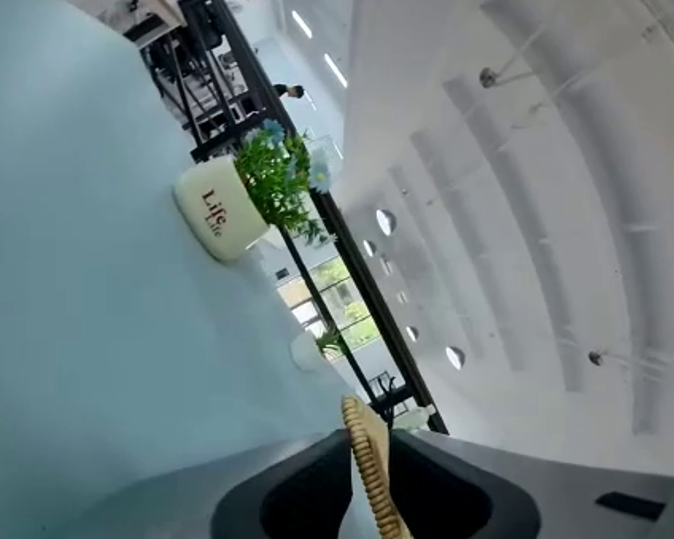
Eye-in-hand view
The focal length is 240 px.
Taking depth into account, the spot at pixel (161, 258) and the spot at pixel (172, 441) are 6.0 inches apart.
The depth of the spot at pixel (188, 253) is 9.6 inches.
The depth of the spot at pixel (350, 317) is 264.3 inches.
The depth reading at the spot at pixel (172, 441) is 4.1 inches.
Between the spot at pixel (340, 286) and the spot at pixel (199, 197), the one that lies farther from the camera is the spot at pixel (340, 286).
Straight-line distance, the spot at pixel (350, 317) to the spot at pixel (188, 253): 261.2 inches.
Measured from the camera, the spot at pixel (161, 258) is 7.7 inches away.
